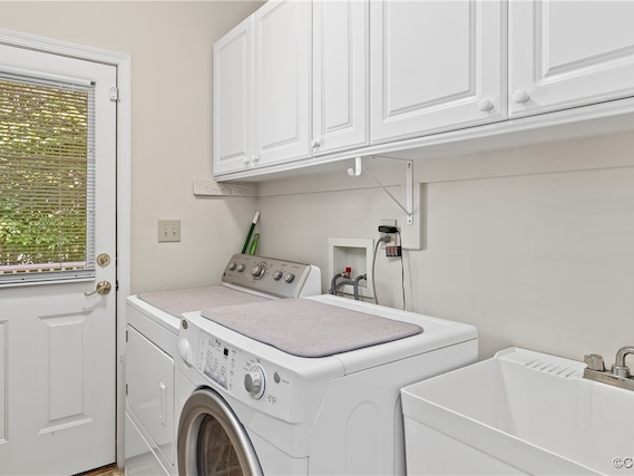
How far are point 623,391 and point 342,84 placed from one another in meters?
1.20

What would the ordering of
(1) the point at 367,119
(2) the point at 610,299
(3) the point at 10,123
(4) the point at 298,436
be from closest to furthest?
(4) the point at 298,436 → (2) the point at 610,299 → (1) the point at 367,119 → (3) the point at 10,123

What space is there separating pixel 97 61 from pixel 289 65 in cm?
98

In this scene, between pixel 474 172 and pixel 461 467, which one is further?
pixel 474 172

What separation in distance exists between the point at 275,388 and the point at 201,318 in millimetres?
517

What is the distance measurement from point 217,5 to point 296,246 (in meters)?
1.40

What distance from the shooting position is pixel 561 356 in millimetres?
1240

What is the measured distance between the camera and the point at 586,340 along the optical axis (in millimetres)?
1184

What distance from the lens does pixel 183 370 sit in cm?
138

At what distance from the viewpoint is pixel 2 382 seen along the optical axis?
1.86 m

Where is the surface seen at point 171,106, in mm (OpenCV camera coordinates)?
(-760, -685, 2238)

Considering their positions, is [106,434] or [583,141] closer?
[583,141]

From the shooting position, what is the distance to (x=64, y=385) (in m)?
1.99

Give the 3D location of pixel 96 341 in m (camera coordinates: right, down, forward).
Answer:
(-1.06, 0.50, 2.06)

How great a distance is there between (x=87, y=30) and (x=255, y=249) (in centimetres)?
135

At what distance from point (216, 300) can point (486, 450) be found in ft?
4.14

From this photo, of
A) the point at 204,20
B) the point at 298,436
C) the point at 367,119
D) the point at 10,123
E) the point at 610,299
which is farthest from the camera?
the point at 204,20

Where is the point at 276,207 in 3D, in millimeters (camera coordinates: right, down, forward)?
(-225, -169, 2407)

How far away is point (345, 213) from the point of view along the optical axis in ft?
6.37

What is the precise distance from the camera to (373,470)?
1.06 metres

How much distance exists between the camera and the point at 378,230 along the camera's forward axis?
5.71 feet

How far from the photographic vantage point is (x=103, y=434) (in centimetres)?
209

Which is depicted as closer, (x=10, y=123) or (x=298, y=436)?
(x=298, y=436)
